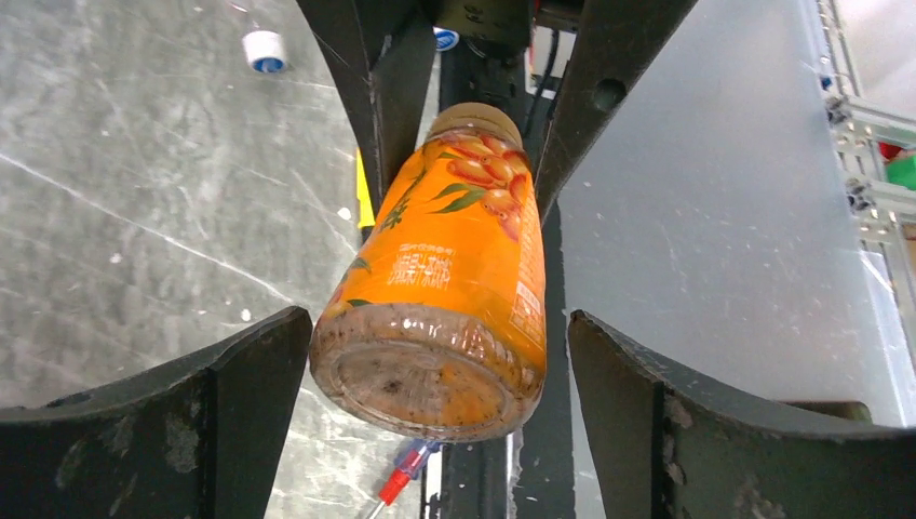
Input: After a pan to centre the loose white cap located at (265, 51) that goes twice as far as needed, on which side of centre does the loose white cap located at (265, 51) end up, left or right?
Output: Right
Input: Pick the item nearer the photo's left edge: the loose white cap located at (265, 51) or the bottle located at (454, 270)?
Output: The loose white cap
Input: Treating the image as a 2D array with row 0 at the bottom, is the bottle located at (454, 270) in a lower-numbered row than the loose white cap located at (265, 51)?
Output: Yes
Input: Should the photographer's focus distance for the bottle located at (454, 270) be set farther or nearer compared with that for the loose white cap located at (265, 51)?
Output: Nearer
